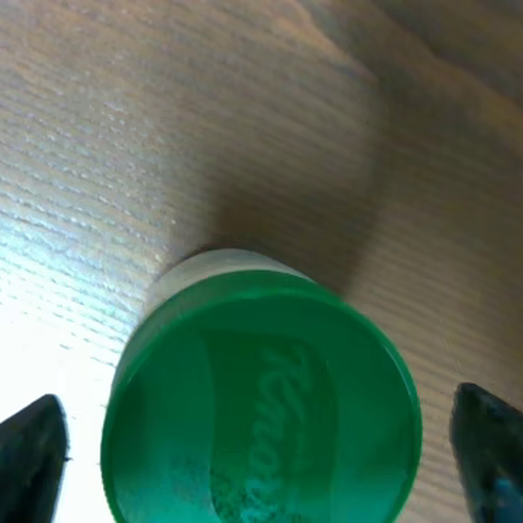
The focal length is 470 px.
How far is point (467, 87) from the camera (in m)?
0.18
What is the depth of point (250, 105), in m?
0.17
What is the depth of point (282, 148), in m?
0.17
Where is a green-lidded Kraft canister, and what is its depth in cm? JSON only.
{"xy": [262, 430], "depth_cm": 9.3}
